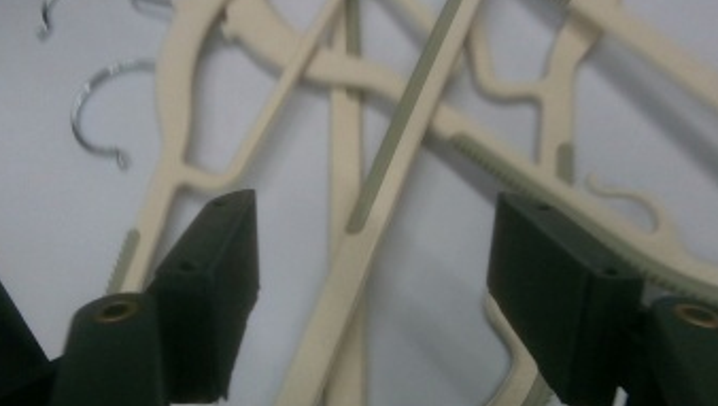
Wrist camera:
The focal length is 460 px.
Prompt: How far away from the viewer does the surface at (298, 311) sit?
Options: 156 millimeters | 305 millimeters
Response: 156 millimeters

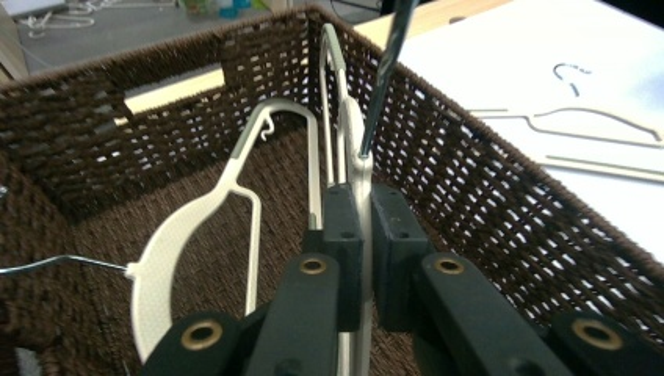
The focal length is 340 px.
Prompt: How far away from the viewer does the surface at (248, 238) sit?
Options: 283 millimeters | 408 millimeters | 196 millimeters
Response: 283 millimeters

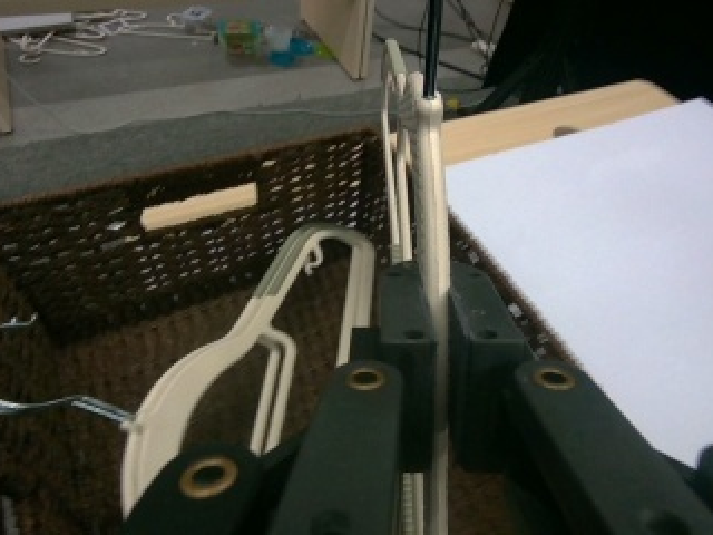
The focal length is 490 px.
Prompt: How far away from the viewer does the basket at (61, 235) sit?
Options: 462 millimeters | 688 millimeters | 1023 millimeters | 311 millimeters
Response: 311 millimeters

